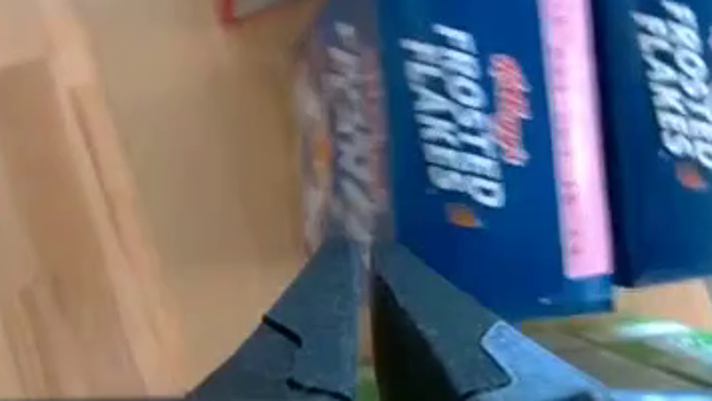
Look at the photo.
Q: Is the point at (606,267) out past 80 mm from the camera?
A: yep
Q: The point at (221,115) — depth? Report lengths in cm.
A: The point at (221,115) sits about 22.5 cm away.
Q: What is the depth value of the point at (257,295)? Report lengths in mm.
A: It's 228 mm away.
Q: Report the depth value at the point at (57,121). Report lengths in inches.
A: Looks like 13.7 in.
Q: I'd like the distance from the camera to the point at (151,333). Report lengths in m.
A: About 0.362 m.
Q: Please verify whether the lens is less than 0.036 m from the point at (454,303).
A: nope
